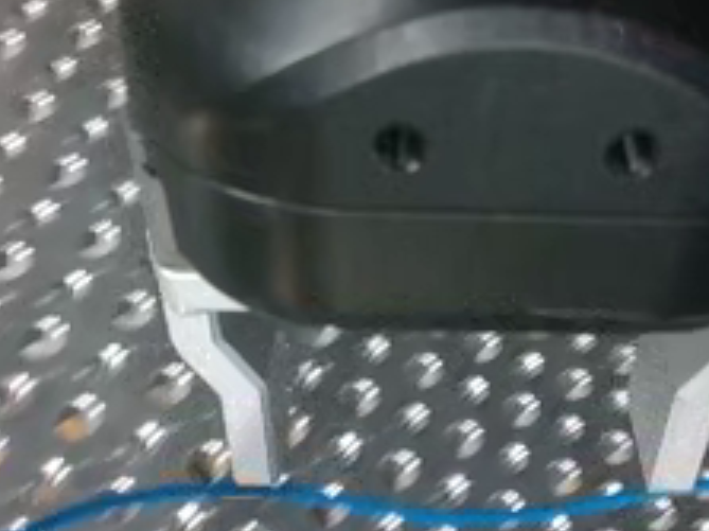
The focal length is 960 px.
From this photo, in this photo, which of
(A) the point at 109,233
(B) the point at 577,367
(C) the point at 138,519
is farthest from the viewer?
(B) the point at 577,367

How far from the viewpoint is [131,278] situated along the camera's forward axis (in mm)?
225

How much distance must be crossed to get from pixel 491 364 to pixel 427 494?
0.127ft

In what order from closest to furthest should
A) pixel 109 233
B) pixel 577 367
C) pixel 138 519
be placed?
1. pixel 138 519
2. pixel 109 233
3. pixel 577 367

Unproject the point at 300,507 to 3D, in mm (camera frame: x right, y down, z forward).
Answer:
(-12, 53, 212)

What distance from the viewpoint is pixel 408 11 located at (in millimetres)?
72

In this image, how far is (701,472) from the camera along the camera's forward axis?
0.243 m

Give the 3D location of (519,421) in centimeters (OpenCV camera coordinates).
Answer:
(4.1, 3.9, 23.6)

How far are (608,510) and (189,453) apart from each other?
10.2cm

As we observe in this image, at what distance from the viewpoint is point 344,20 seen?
0.073 metres

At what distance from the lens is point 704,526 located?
23.6 cm

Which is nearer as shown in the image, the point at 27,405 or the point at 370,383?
the point at 27,405

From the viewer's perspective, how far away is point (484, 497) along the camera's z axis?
0.736 feet

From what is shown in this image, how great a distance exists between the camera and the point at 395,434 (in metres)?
0.226

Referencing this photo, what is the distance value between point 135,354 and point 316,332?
0.042 metres

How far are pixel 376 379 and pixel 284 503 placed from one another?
37mm

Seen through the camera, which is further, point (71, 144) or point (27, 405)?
point (71, 144)

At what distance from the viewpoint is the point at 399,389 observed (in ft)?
0.758

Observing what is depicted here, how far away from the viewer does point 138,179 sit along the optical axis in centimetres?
23.6

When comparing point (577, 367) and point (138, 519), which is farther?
point (577, 367)

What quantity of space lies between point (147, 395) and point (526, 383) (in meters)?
0.092

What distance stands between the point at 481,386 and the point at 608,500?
0.041 metres

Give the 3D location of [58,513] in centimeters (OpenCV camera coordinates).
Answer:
(-5.7, 4.9, 19.3)
